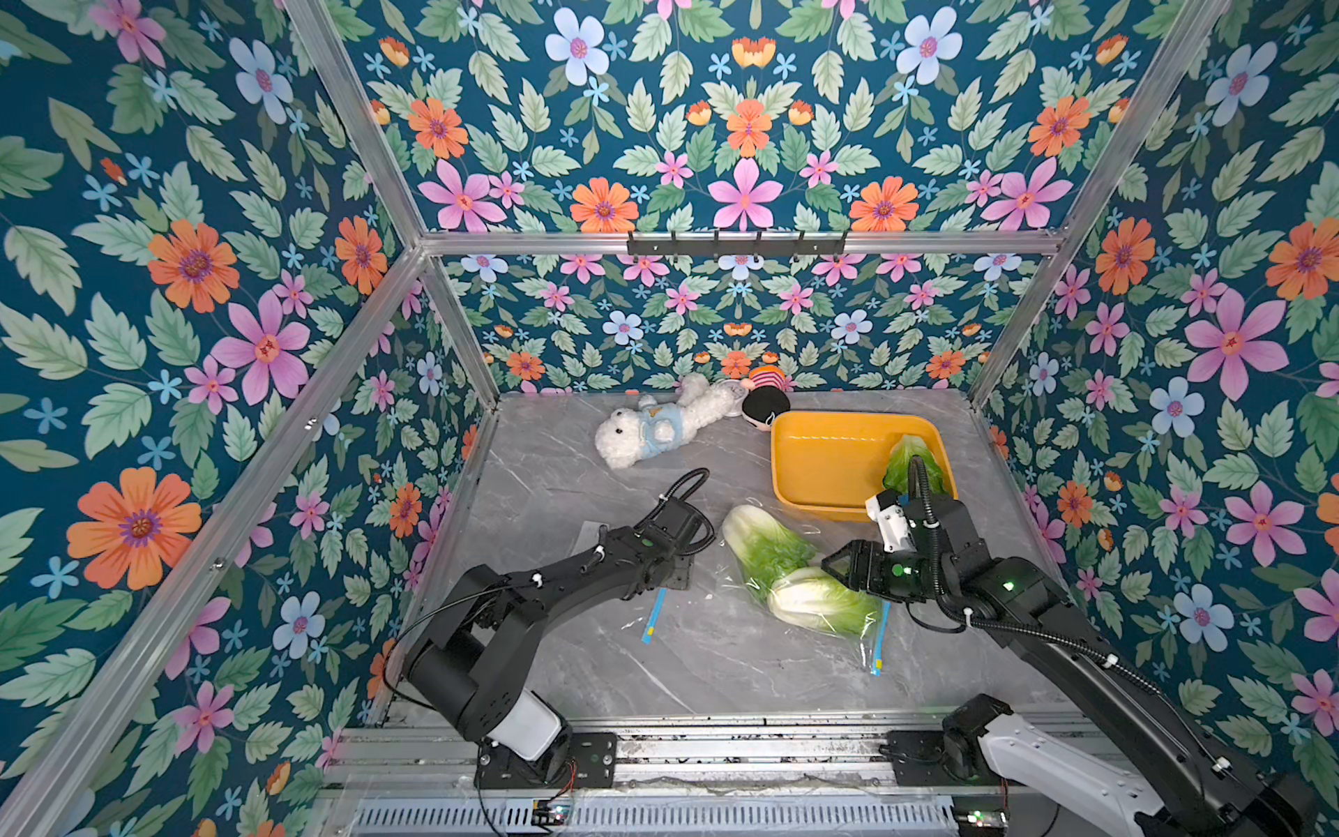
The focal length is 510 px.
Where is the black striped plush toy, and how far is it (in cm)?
(766, 396), 113.4 cm
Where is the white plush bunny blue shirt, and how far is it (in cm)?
(623, 437), 104.0 cm
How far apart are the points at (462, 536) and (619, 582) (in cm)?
56.2
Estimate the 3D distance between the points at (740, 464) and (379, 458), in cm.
67.3
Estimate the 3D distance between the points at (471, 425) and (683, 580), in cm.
70.0
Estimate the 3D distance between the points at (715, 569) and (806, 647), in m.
0.199
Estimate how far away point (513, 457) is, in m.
1.121
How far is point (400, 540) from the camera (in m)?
0.934
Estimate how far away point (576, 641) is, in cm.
86.9
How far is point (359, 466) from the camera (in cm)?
83.2
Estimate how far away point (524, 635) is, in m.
0.445
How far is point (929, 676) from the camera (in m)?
0.829
